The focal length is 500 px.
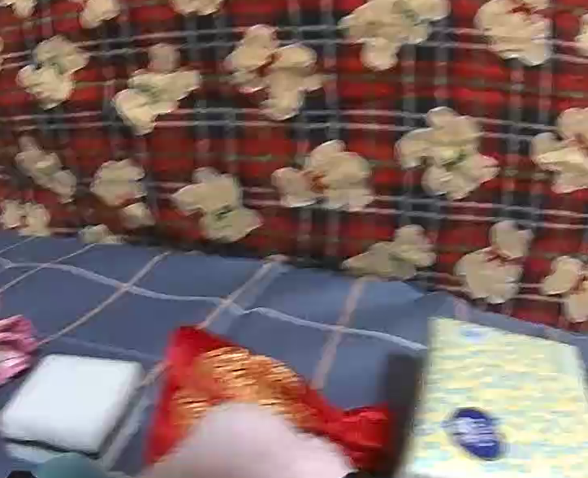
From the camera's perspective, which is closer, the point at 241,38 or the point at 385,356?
the point at 385,356

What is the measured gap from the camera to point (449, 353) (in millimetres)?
233

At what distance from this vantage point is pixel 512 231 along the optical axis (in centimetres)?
39.1

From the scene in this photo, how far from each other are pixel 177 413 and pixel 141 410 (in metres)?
0.046

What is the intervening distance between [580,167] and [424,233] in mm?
149

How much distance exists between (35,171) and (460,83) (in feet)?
1.372

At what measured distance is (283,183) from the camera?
416 millimetres

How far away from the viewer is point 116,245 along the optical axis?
1.535 ft

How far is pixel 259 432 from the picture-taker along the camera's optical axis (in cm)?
17.4

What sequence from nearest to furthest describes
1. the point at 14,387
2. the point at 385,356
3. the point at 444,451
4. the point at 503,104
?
1. the point at 444,451
2. the point at 14,387
3. the point at 385,356
4. the point at 503,104

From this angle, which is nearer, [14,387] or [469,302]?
[14,387]

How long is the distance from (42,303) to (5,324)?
4.00 inches

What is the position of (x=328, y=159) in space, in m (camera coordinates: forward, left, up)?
(0.399, -0.029, 0.064)

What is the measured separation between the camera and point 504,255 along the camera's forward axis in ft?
1.317

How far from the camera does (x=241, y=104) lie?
0.396m

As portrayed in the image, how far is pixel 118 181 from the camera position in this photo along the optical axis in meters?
0.452

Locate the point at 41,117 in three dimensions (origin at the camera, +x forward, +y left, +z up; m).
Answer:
(0.434, 0.236, 0.129)

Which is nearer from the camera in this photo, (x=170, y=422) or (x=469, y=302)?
(x=170, y=422)

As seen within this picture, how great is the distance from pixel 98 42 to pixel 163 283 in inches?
8.83

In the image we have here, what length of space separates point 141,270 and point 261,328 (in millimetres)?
137

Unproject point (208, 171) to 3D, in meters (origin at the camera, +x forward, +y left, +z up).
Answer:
(0.426, 0.072, 0.059)

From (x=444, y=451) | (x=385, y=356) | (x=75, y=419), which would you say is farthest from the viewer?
(x=385, y=356)

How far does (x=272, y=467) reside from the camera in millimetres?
162
